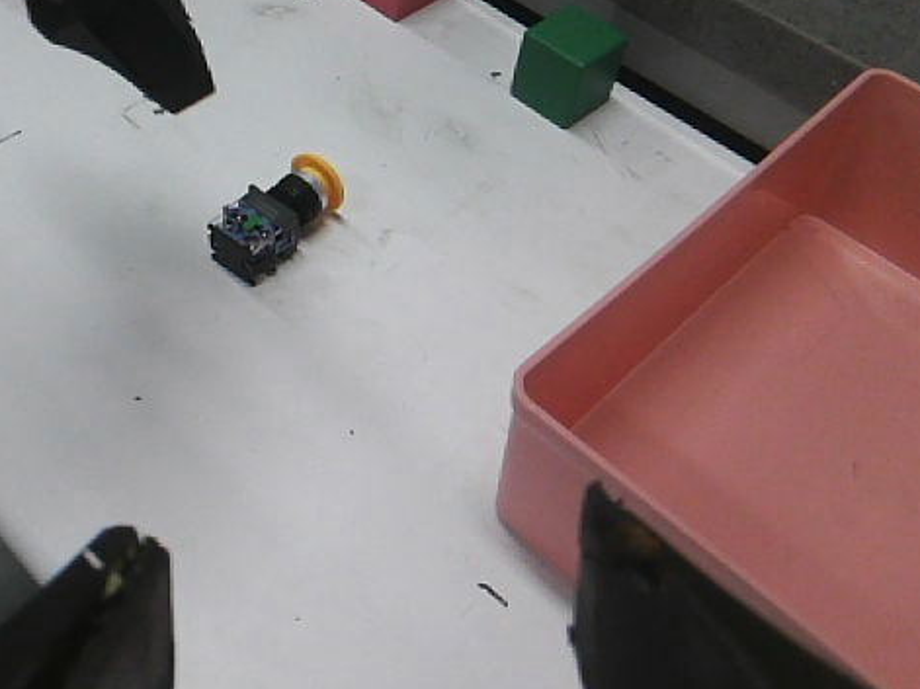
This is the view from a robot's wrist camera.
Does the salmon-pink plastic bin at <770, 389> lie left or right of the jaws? It's right for the salmon-pink plastic bin at <770, 389>.
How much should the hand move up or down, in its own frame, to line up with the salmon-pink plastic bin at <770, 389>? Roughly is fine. It's 14 cm down in the gripper's frame.
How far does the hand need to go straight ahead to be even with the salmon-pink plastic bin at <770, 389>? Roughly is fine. About 36 cm, forward only.
